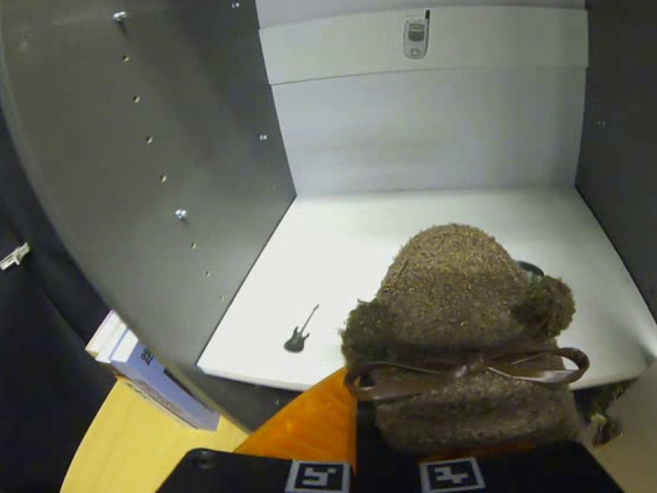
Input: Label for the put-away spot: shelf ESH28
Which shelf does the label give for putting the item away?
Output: Shelf ESH28
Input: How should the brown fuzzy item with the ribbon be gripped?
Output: Gently, without crushing it
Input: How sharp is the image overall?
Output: The image is a little soft and grainy, but the main shapes are clear.
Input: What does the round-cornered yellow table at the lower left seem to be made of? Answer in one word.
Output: Wood
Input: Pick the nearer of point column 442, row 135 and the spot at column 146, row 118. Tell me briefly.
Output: the spot at column 146, row 118
